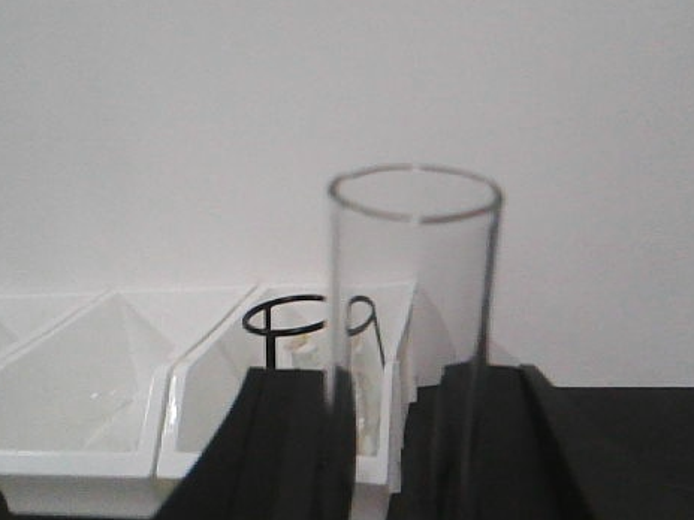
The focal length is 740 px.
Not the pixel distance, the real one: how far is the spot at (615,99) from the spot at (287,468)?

23.4in

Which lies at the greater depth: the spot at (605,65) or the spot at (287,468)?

The spot at (605,65)

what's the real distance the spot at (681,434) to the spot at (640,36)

12.9in

